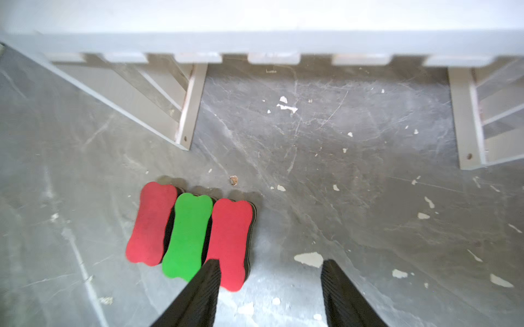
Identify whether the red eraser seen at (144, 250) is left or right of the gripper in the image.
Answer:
left
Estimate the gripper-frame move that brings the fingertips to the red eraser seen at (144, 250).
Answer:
113 mm to the left / 52 mm down / 54 mm forward
